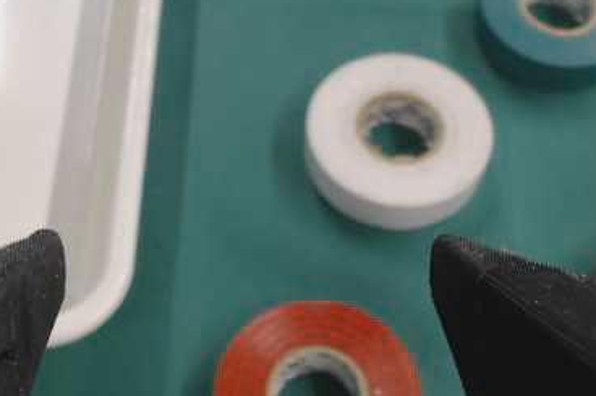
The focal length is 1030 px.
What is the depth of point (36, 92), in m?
0.448
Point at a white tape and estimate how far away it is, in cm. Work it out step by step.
Pixel: (405, 186)
Edges: (306, 141), (493, 141)
Span in pixels = 493 − 306 = 187 px
True span ≈ 7.5 cm
Depth = focal length × true span ÷ span in pixels = 1030 × 7.5 ÷ 187 = 41.3 cm
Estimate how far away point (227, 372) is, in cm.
36.8
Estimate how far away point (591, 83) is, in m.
0.453
